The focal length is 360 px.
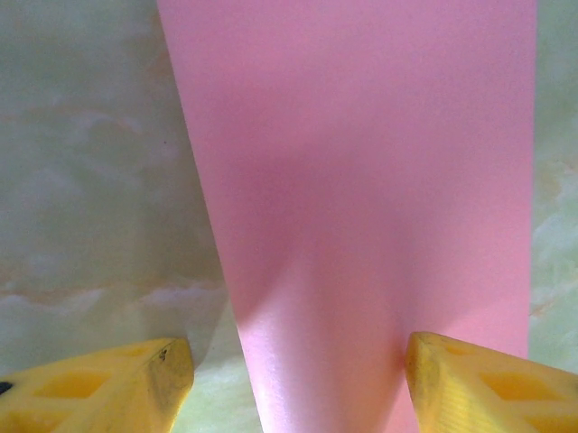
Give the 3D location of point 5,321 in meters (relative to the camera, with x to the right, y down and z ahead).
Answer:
(-0.065, 0.024, 0.081)

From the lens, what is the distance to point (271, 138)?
0.080 metres

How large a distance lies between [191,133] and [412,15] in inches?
2.25

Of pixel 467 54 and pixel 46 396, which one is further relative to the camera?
pixel 467 54

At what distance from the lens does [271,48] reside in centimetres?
7.6

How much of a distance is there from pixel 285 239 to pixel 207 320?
1.17 inches

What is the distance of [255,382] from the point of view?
3.84 inches

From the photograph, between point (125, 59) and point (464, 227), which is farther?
point (464, 227)

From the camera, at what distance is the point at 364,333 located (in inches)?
3.82

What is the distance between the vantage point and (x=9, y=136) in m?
0.072

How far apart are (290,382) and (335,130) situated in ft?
0.222

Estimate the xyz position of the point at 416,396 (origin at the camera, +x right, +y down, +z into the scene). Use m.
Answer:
(0.032, 0.045, 0.087)

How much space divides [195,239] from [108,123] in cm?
3.2

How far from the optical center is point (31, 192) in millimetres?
75

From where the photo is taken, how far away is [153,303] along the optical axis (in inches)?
3.43

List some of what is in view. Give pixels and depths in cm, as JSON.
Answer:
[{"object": "pink paper", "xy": [361, 198], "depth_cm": 8.8}]

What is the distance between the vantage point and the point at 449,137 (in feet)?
0.297
